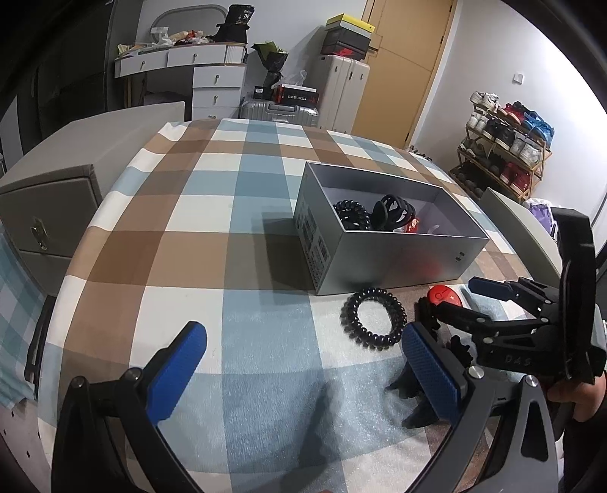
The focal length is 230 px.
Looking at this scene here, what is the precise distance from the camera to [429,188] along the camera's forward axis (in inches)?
9.55

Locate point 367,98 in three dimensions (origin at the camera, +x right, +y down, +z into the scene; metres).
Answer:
(0.594, -1.509, 1.760)

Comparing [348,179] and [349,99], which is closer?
[348,179]

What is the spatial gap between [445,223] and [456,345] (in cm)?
15.2

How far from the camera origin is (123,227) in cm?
17.9

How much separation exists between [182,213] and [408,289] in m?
0.233

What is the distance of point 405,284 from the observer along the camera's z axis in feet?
0.655

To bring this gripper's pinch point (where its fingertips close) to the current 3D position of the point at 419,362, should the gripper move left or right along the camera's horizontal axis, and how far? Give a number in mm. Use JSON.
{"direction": "right", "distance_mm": 51}

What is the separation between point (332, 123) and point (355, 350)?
1.666m

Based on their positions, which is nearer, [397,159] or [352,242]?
[352,242]

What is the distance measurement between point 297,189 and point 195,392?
0.244 meters

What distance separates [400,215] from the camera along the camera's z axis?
216mm

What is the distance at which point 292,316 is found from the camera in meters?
0.161

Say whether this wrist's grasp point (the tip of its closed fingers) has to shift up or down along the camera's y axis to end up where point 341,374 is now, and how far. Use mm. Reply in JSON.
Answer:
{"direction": "down", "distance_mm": 41}

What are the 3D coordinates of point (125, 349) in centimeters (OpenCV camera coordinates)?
(-11.8, 5.9, 11.1)

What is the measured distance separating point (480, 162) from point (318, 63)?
1.400 m

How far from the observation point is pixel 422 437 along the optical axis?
109 millimetres

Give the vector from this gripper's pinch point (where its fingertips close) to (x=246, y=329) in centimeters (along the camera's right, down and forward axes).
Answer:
(-3.8, 1.2, 1.6)

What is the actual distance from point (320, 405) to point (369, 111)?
2392 mm

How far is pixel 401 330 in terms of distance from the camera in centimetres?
16.1

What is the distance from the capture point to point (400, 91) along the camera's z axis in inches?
67.08

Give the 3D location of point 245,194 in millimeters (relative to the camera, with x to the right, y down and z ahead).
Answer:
(-67, -73, 253)

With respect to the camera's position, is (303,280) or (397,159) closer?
(303,280)

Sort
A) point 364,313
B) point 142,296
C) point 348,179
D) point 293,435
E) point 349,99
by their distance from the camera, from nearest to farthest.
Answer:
1. point 293,435
2. point 142,296
3. point 364,313
4. point 348,179
5. point 349,99

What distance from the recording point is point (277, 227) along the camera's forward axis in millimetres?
223

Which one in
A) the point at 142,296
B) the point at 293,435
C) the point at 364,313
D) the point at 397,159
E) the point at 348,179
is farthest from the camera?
the point at 397,159

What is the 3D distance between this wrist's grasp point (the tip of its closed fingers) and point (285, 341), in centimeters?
2.8
